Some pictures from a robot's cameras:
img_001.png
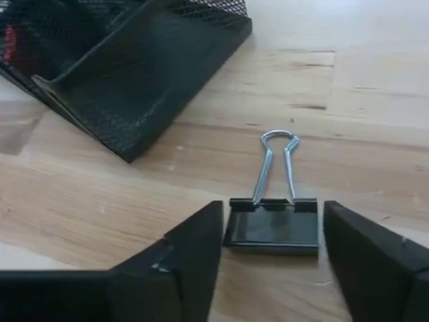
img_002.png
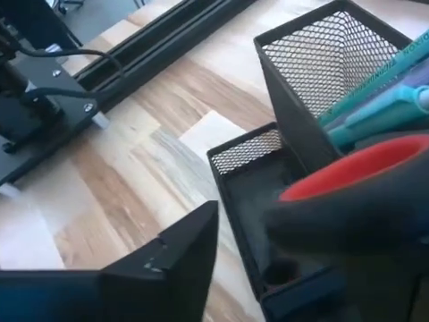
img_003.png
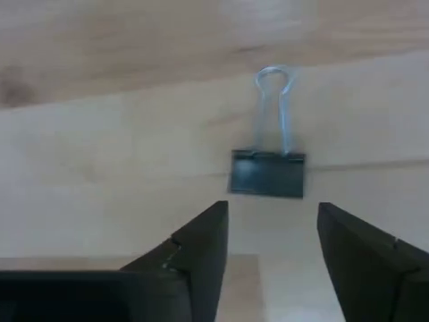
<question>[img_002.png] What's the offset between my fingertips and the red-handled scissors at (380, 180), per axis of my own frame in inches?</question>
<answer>0.6 inches to the right, 1.3 inches up, 1.8 inches back</answer>
